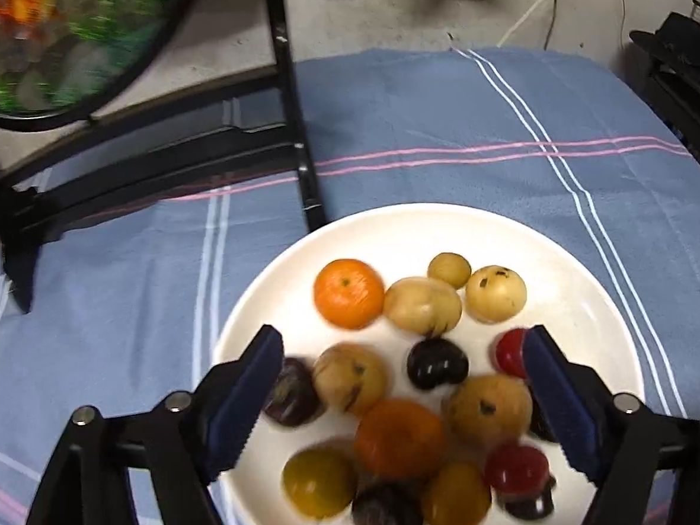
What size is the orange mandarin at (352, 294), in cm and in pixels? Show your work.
True span: about 4.3 cm
Opposite edges: (312, 289), (384, 299)
Apparent span = sqrt((384 - 312)^2 + (299 - 289)^2) = 73 px
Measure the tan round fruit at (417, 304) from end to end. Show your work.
True span: about 4.5 cm
Opposite edges: (384, 299), (461, 312)
Apparent span = sqrt((461 - 384)^2 + (312 - 299)^2) = 78 px
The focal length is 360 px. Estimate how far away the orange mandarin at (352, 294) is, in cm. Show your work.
Depth = focal length * true span / apparent span = 360 * 4.3 / 73 = 21.2 cm
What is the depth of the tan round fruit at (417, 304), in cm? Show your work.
Depth = focal length * true span / apparent span = 360 * 4.5 / 78 = 20.8 cm
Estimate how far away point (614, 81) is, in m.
0.433
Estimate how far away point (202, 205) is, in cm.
29.5
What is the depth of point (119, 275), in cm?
24.0
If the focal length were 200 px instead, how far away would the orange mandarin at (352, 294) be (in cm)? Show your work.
Depth = focal length * true span / apparent span = 200 * 4.3 / 73 = 11.8 cm
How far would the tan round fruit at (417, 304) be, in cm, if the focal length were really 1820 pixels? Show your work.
Depth = focal length * true span / apparent span = 1820 * 4.5 / 78 = 105.0 cm
